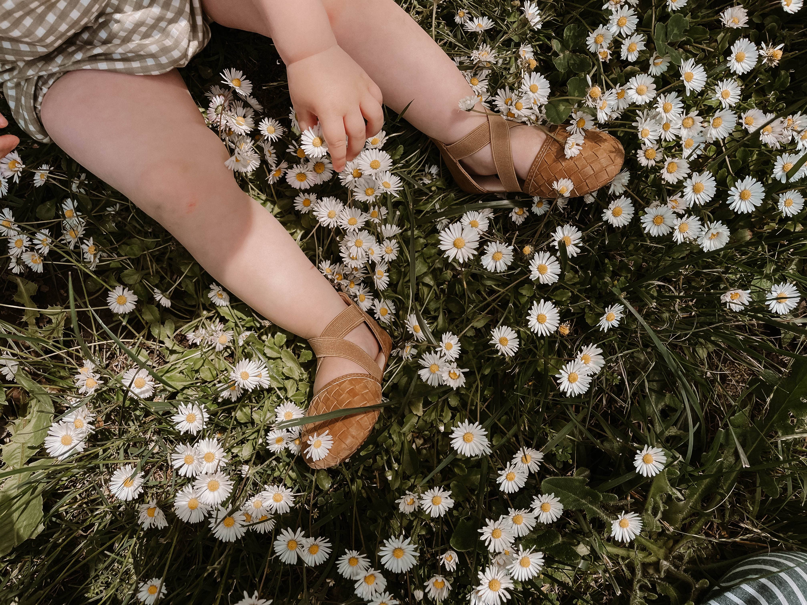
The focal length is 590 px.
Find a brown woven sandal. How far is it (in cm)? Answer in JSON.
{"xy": [545, 163], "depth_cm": 40.2}
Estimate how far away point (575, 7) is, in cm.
43.3
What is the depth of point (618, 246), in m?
0.412
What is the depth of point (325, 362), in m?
0.406
